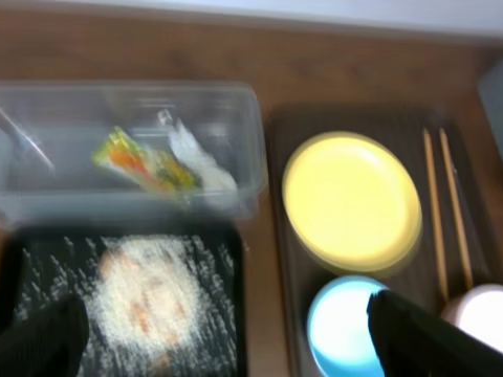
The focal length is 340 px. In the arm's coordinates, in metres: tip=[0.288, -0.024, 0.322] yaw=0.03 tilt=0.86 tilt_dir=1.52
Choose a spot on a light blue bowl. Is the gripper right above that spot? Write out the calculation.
Light blue bowl: at (339, 333)
Where the gripper would land: (194, 327)
Error right in the image ≈ 0.172 m
Error up in the image ≈ -0.004 m
Image right, in the arm's axes = (cos(yaw), sin(yaw)) = (cos(0.03), sin(0.03)) = (1.000, 0.030)
Image up, in the arm's axes = (-sin(yaw), cos(yaw)) = (-0.030, 1.000)
Move = error right · image right + error up · image up = 0.172 · (1.000, 0.030) + (-0.004) · (-0.030, 1.000) = (0.172, 0.001) m
Target = tip + move = (0.288, -0.024) + (0.172, 0.001) = (0.460, -0.023) m
Distance to move = √(0.172² + 0.001²) = 0.172 m
Lined up (within 0.02 m)? 0.172 ≥ 0.02, so no
